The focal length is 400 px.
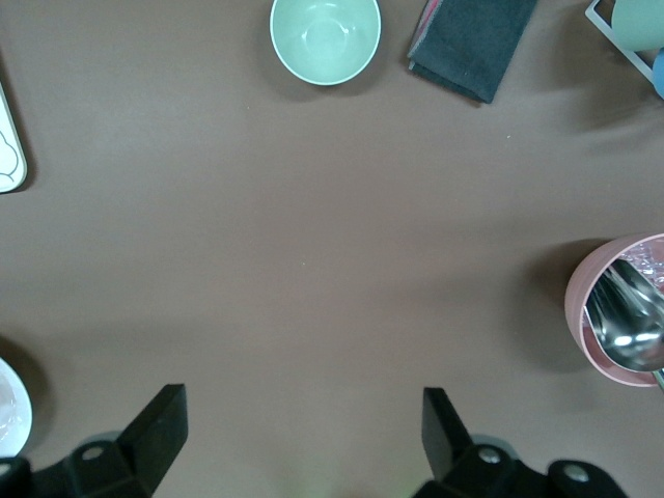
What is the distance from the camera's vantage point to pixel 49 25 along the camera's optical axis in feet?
1.556

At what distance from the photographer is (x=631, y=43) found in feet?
1.512

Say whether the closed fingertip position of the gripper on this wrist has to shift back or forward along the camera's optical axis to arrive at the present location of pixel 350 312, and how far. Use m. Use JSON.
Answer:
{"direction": "forward", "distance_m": 0.404}

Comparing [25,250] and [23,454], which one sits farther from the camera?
[23,454]

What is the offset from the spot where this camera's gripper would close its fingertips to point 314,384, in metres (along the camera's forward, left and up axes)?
(0.430, 0.018, -0.138)

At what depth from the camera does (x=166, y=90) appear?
19.45 inches

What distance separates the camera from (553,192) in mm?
532

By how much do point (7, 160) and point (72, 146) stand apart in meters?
0.084

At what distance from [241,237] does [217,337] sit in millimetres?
153

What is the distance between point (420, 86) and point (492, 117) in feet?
0.329

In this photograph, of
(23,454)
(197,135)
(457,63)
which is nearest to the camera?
(457,63)

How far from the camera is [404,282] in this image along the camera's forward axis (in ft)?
1.832

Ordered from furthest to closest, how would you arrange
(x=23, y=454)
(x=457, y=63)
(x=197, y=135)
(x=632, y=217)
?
(x=23, y=454), (x=632, y=217), (x=197, y=135), (x=457, y=63)

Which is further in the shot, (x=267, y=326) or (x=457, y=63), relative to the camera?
(x=267, y=326)

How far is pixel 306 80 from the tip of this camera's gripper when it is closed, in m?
0.382

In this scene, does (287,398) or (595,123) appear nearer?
(595,123)

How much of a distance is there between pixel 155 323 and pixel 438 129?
1.535 ft

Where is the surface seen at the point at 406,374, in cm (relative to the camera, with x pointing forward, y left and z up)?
(59.2, -10.6, -18.2)

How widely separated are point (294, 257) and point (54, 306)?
345 mm

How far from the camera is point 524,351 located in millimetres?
587

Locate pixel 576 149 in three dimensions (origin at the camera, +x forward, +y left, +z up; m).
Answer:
(0.519, -0.315, 0.131)

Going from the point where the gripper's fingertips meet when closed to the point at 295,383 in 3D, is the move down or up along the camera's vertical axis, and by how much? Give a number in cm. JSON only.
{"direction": "down", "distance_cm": 13.6}

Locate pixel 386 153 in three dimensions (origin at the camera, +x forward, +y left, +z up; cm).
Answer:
(51.7, -6.7, 12.6)

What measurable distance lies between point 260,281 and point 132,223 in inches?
7.36

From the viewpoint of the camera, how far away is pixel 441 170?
1.716ft

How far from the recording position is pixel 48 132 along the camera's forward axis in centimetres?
50.3

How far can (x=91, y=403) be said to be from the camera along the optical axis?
595 millimetres
